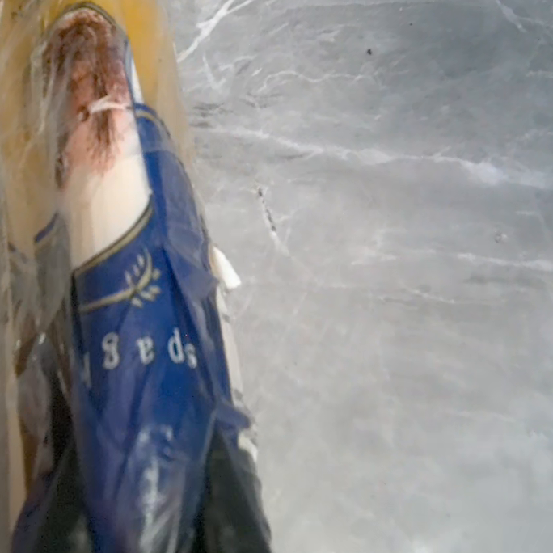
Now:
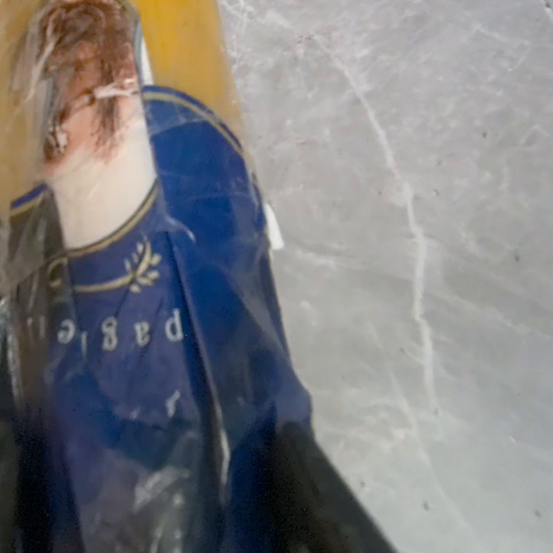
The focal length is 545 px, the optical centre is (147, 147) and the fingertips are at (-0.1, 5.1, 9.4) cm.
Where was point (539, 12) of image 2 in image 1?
[265, 238]
